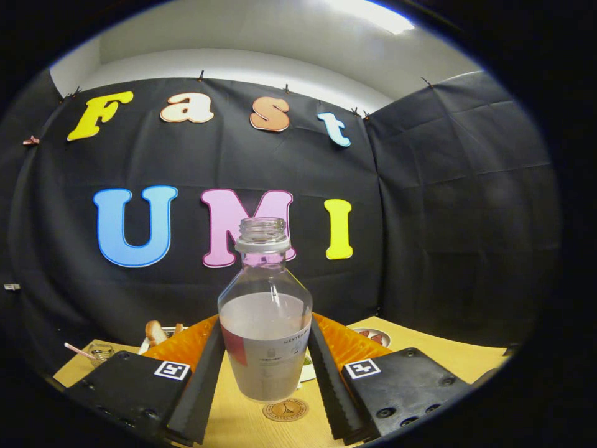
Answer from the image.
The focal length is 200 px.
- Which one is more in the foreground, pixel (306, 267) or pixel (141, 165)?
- Pixel (141, 165) is closer to the camera.
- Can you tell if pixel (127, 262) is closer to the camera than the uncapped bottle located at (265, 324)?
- No.
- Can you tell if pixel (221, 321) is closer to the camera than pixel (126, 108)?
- Yes.
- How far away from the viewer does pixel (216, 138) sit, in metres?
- It's roughly 0.680 metres from the lens.
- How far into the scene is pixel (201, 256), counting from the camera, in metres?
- Somewhere near 0.588 metres.
